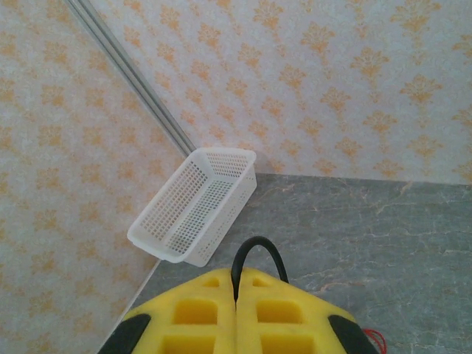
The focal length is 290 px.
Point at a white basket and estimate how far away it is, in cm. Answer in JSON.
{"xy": [189, 217], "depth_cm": 86.0}
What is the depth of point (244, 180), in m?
0.733
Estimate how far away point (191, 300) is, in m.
0.071
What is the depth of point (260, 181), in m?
0.833
